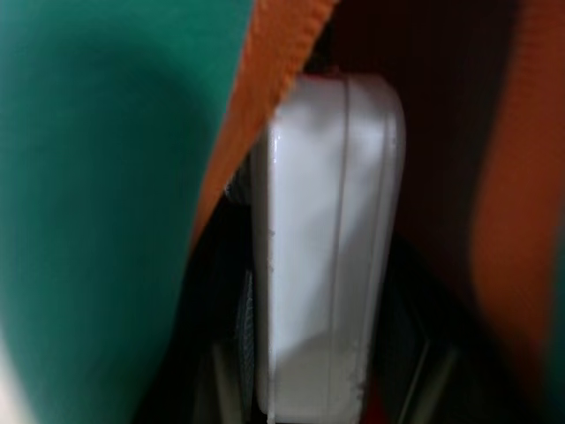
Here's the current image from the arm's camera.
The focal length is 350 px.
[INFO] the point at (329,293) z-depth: 6.6 centimeters
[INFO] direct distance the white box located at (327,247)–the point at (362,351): 2.5 centimeters
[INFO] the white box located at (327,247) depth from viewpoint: 6.3 centimeters
